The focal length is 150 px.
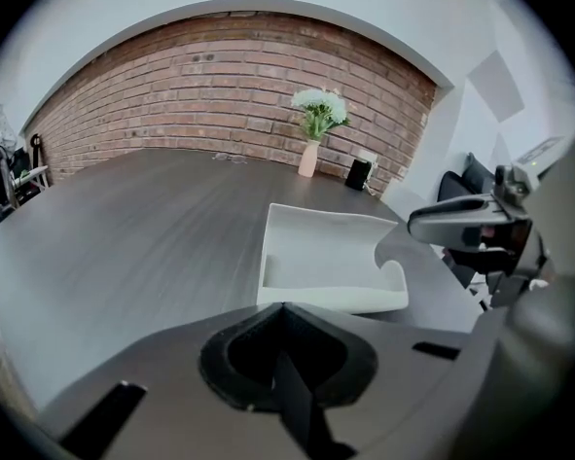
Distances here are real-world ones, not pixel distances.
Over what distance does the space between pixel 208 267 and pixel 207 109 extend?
0.718 meters

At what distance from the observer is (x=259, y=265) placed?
15.2cm

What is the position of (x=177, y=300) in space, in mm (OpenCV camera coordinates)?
(-91, 60, 98)

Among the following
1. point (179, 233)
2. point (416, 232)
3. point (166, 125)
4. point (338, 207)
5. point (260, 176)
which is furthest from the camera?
point (166, 125)

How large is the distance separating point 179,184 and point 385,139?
82.7cm

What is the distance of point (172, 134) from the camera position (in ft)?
1.713

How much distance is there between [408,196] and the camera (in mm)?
441

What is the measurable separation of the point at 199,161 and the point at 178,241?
0.409 metres

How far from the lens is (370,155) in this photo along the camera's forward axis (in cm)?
48.9

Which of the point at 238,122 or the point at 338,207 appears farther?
the point at 238,122

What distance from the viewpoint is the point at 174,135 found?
0.526 m

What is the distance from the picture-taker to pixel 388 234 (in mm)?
294

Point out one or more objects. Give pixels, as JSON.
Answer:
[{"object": "empty tray", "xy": [329, 261]}]

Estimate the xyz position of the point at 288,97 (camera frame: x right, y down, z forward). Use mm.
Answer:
(10, -540, 477)

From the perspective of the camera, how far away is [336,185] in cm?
52.3

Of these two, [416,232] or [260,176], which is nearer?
[416,232]

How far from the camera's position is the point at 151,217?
0.543 feet

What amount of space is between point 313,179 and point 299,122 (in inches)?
10.89
